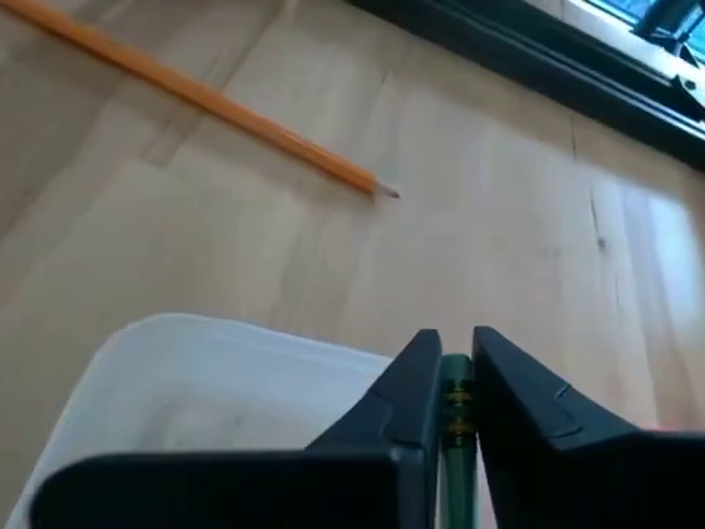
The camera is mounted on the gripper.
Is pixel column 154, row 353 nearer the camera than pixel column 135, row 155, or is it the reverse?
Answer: I'd say pixel column 154, row 353.
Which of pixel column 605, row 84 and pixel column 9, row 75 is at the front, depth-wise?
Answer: Pixel column 9, row 75 sits closer.
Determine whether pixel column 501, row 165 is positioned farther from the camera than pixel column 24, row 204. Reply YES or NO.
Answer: YES
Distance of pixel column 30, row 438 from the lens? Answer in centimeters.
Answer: About 11.6 cm from the camera.
